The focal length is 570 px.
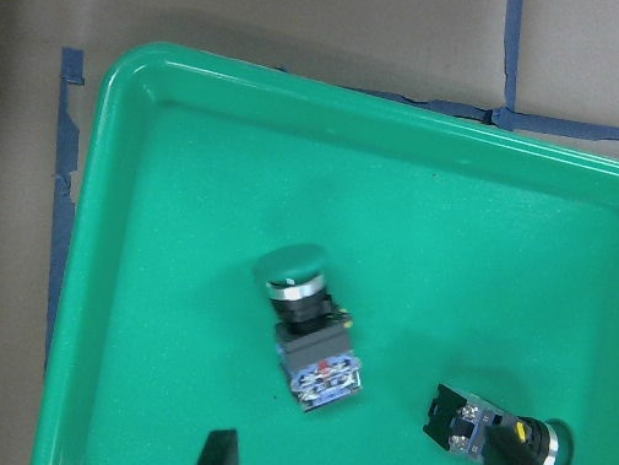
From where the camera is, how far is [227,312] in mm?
302

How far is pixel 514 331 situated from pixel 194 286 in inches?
7.49

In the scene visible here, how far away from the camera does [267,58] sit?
0.306m

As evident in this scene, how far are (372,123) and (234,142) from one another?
0.073 metres

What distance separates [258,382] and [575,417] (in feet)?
0.661

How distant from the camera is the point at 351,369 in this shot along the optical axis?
0.298 metres

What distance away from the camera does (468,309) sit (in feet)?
1.091

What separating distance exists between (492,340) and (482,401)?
0.136 ft

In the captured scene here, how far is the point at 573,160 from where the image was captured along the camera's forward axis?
1.041 ft

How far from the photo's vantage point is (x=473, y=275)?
13.10 inches

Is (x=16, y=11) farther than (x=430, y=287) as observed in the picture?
No

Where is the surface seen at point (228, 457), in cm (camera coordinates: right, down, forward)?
(-2.0, 5.4, 13.6)

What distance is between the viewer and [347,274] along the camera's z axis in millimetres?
316

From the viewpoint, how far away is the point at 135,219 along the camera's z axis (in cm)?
29.1

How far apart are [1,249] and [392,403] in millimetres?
221

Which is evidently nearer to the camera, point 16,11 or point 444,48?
point 16,11

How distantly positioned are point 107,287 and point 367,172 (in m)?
0.149

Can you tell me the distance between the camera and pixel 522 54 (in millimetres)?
339

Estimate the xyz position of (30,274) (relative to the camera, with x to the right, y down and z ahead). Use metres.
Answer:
(-0.137, 0.021, 0.282)

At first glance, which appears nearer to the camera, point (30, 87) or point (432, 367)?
point (30, 87)

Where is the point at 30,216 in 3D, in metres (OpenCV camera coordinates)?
(-0.137, -0.008, 0.281)
